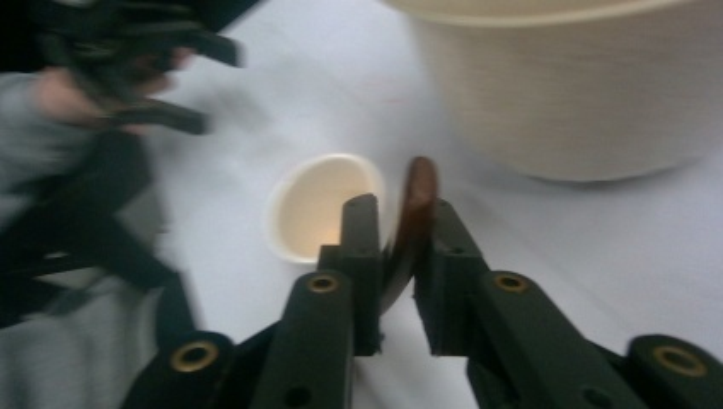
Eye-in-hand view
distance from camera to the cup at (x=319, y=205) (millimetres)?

219 mm

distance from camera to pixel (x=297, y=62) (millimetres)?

382 mm

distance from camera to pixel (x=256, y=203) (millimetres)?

304 mm

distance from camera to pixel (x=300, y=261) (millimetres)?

171 mm

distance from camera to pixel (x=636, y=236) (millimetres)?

183 mm

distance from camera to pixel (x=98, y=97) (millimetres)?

269 mm

